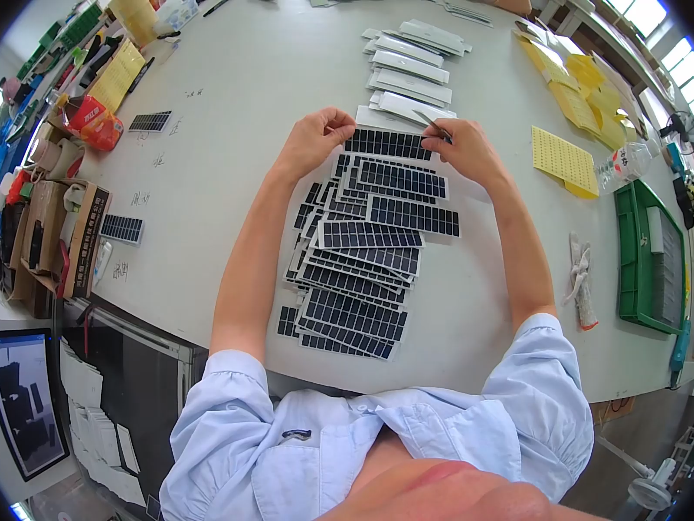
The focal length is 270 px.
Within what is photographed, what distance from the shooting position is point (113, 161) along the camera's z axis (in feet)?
1.228

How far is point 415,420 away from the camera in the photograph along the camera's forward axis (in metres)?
0.186

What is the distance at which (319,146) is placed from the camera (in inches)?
12.12

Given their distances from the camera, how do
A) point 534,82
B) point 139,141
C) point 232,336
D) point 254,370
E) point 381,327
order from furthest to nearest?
point 534,82
point 139,141
point 381,327
point 232,336
point 254,370

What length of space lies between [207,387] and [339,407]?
147mm

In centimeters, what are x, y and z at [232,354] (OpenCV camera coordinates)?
(-11.8, 9.6, 24.5)

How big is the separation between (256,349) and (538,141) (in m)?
0.613

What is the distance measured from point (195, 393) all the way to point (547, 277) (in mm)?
426

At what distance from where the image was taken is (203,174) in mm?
391

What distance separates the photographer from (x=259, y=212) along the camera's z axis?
0.296 meters

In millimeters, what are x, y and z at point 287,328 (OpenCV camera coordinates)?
(-81, 92, 352)

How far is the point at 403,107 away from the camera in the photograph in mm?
375

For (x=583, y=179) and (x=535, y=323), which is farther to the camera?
(x=583, y=179)

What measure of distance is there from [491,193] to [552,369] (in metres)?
0.212

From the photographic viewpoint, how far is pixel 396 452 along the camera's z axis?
18.7 cm

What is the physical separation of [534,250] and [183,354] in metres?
0.570

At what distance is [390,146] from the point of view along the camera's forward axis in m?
0.382

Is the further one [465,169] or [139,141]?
[139,141]

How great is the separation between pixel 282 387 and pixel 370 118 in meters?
0.462

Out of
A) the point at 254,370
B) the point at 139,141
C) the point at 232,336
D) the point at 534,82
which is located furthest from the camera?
the point at 534,82

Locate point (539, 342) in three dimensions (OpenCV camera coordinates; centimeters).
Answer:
(21.4, 8.9, 22.9)

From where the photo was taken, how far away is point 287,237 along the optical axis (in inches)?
14.47

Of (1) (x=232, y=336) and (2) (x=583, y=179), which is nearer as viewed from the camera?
(1) (x=232, y=336)
